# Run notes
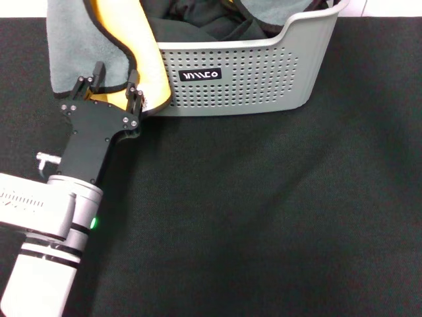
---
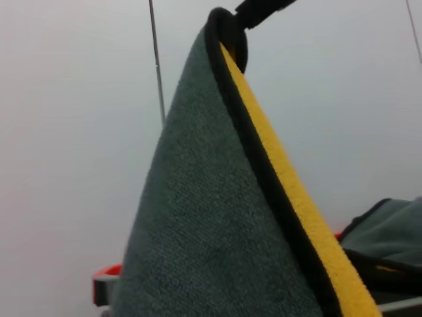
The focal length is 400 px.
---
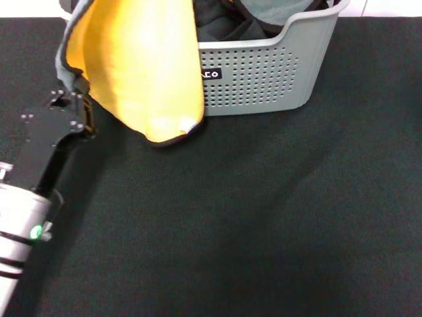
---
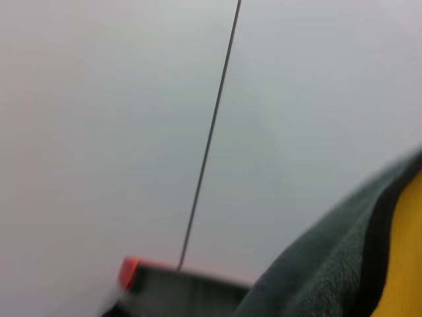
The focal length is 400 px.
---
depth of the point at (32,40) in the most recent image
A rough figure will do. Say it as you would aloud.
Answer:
Forty-seven centimetres
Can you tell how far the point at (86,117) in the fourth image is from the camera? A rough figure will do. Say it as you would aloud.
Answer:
Forty-seven centimetres
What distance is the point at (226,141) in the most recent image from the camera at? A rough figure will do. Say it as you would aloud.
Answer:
Fifty-three centimetres
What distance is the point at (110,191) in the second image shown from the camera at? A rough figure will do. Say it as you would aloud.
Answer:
Forty-seven centimetres
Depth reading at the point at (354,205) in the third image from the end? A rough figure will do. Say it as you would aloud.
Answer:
Fifty-three centimetres
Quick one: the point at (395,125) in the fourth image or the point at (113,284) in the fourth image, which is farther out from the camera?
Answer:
The point at (395,125) in the fourth image
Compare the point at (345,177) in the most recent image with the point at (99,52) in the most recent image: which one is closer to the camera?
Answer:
The point at (99,52) in the most recent image
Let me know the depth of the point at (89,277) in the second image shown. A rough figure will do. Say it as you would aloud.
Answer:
Forty-four centimetres
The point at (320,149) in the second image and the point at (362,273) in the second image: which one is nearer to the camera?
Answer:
The point at (362,273) in the second image
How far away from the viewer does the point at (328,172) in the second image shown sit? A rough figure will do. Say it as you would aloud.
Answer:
Fifty-three centimetres
